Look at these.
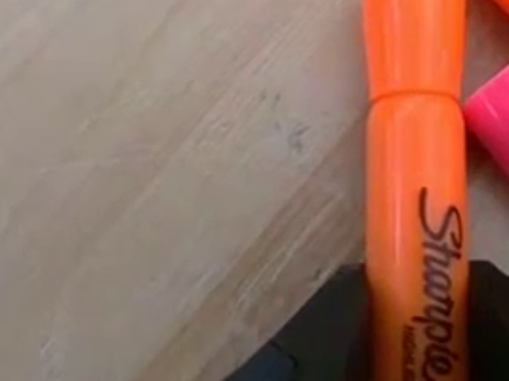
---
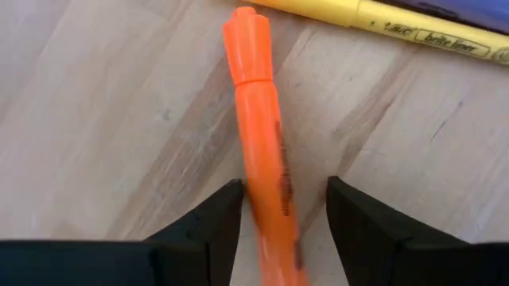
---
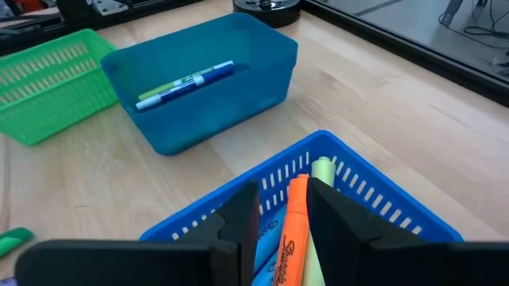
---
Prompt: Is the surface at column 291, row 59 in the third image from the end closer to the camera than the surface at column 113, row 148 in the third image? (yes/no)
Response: Yes

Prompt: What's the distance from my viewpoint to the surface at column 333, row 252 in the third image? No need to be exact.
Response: 77 mm

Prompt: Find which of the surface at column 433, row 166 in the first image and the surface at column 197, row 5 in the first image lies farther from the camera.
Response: The surface at column 197, row 5 in the first image

